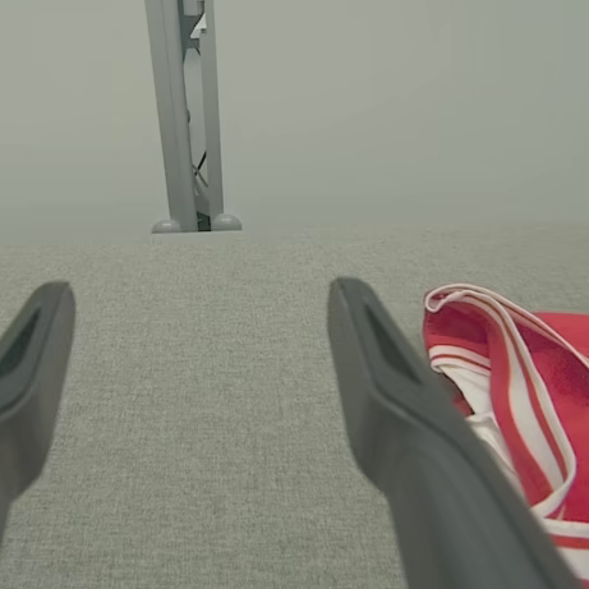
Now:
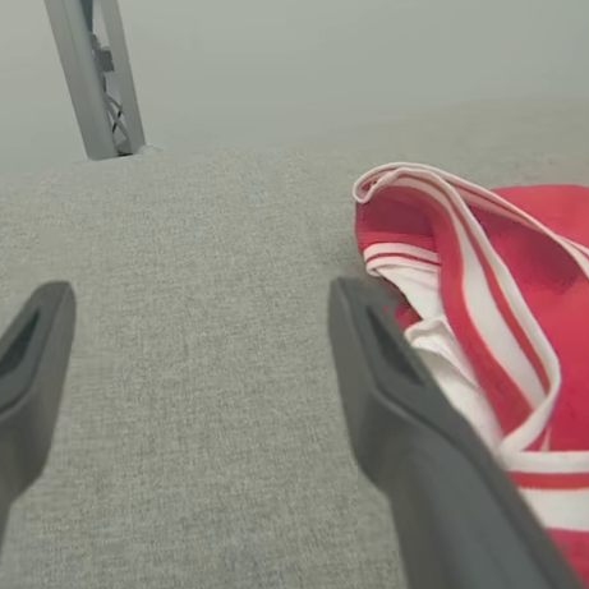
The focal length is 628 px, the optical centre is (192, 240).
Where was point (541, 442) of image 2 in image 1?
[556, 515]
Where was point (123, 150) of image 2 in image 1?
[201, 215]
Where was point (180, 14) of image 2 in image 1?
[269, 105]
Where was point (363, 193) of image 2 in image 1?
[434, 304]
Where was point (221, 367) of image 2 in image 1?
[309, 429]
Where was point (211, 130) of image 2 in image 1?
[283, 208]
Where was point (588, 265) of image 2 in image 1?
out of view
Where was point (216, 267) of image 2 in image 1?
[304, 346]
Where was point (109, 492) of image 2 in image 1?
[223, 514]
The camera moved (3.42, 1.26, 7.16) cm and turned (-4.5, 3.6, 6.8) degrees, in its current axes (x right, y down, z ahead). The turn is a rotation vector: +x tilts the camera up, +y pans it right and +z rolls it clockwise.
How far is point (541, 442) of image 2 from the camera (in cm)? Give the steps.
In image 1: (556, 515)
Lens distortion: too large to triangulate
Depth ≈ 14.2 cm
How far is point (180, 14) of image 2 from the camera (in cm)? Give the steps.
In image 1: (269, 105)
Lens distortion: small
Corrected for the turn = (269, 105) rotated by (4.5, -3.6, -6.8) degrees = (211, 47)
Shift in y = 47 - 14 = 33 px
Pixels from centre = 47 - 240 = -193 px
Depth = (focal length × move down - pixels from centre × move ahead) / shift = (628 × 1.26 - (-193) × 7.16) / 33 = (791.28 - (-1381.88)) / 33 = 2173.16 / 33 = 65.9 cm
